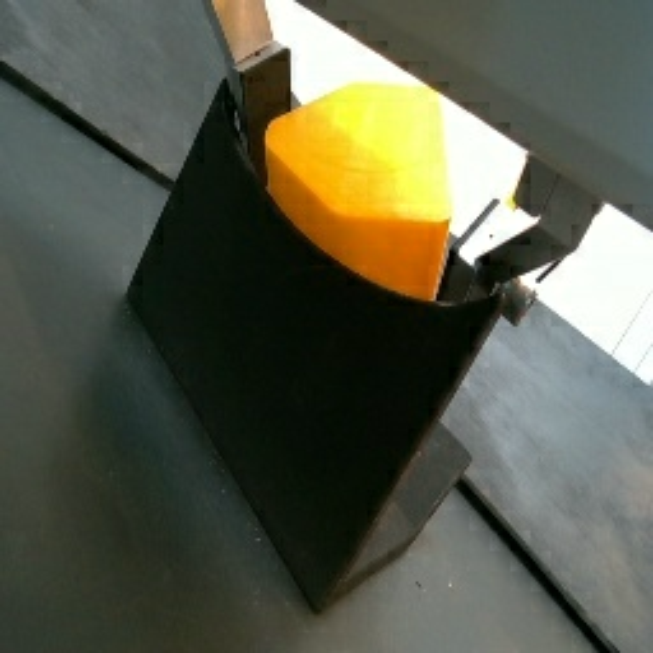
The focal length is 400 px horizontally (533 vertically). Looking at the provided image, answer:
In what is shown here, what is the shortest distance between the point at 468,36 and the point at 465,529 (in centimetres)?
22.3

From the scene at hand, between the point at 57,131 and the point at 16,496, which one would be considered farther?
the point at 57,131

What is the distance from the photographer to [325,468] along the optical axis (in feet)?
0.35

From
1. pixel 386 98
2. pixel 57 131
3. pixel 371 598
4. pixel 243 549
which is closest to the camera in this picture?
pixel 243 549

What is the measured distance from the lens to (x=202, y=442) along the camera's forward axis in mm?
122

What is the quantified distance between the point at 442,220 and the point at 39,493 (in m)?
0.10

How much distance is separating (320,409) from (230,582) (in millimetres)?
39

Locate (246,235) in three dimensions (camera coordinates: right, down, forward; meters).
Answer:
(-0.024, -0.023, 0.132)

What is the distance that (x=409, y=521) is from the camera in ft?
0.54

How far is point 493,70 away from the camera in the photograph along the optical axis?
0.07m

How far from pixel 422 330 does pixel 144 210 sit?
0.23 meters

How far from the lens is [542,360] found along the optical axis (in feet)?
1.20

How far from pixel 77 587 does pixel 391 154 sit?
0.372 ft

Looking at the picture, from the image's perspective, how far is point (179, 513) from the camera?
94 mm

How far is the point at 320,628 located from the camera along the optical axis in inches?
3.84

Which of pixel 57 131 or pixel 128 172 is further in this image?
pixel 128 172

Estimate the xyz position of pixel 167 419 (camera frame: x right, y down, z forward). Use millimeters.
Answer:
(-45, 20, 118)

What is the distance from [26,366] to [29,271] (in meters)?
0.04

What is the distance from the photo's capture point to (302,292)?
0.386 feet

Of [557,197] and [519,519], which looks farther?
[519,519]

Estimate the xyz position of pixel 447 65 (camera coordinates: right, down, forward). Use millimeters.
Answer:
(23, -35, 71)

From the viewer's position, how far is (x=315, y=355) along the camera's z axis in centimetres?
11.3

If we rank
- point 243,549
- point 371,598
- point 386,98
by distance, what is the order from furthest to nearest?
point 386,98, point 371,598, point 243,549
